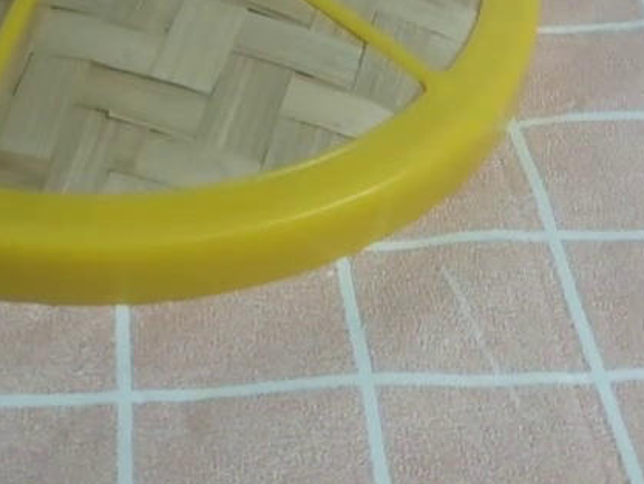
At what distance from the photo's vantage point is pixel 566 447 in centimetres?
27.5

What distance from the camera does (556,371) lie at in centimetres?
28.8

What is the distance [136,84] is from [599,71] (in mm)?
126

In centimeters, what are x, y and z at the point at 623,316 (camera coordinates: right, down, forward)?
(6.3, 1.6, 30.1)

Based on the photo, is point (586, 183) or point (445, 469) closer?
point (445, 469)

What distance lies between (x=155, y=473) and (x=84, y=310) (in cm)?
4.4

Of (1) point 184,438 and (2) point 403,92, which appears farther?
(2) point 403,92

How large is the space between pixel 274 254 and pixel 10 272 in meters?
0.055

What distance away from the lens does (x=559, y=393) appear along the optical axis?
284 millimetres

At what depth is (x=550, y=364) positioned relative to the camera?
0.951 ft

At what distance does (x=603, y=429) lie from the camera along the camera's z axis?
0.279m

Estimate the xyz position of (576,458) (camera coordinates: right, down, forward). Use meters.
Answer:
(0.049, 0.041, 0.273)

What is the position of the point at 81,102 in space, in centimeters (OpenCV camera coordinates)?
(-5.2, -3.0, 30.1)

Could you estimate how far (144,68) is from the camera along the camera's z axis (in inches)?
12.10

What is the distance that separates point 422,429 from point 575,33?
0.143m

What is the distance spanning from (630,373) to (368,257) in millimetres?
60

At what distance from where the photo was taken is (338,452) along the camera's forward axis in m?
0.270

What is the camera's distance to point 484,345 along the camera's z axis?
0.293 m

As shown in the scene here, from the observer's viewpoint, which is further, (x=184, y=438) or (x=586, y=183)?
(x=586, y=183)

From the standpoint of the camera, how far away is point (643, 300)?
305 millimetres

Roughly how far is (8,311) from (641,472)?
0.130 m
